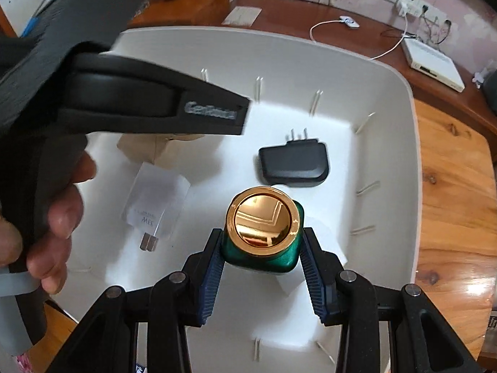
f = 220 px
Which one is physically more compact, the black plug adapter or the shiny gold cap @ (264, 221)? shiny gold cap
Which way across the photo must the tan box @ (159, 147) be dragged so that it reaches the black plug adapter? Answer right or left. right
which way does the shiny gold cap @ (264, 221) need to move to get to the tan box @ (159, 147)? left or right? left
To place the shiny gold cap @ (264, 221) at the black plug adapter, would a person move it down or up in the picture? up
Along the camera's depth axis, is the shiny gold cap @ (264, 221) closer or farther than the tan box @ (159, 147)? closer
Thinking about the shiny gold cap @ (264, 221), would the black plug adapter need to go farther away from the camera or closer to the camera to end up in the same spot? closer
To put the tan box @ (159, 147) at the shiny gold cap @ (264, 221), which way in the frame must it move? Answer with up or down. down
